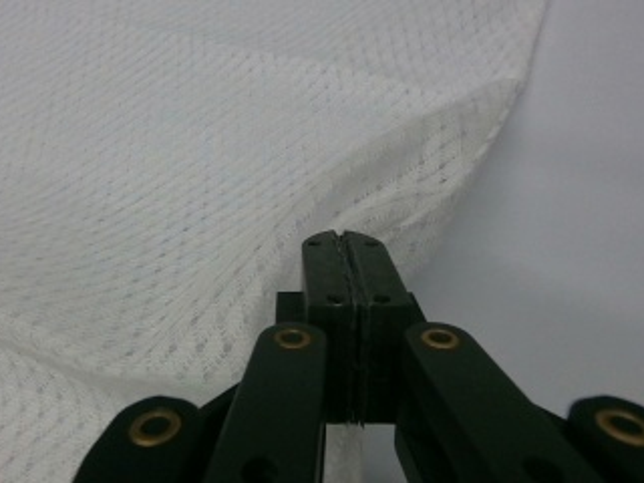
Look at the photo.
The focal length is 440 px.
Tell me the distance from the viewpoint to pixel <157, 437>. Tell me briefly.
The distance between the lens and pixel <157, 437> is 5.5 centimetres.
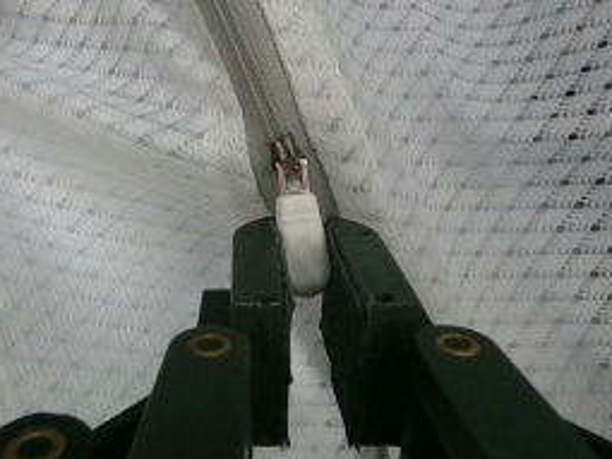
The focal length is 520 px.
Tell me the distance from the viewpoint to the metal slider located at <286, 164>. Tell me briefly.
The distance between the lens and the metal slider located at <286, 164> is 9.6 centimetres.
